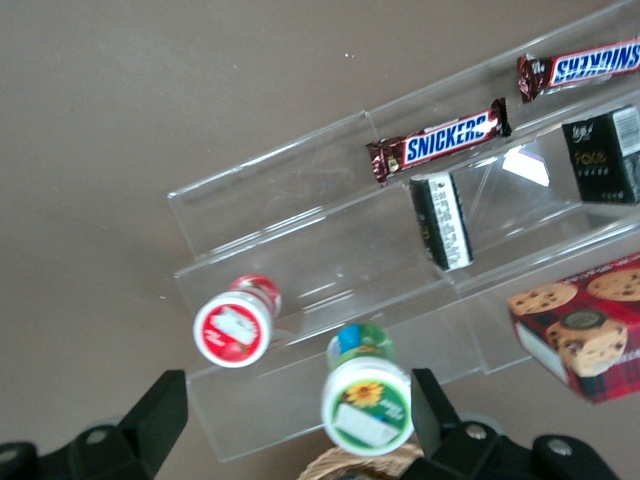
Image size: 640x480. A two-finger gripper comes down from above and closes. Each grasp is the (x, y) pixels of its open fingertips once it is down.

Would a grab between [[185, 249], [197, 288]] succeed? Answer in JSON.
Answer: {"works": true}

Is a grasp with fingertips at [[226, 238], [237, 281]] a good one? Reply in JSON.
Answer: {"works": false, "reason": "slips"}

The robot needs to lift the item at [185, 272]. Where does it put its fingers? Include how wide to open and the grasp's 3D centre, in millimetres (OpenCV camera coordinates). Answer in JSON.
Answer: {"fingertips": [[194, 253], [205, 275]], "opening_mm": 27, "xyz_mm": [-145, 28, 448]}

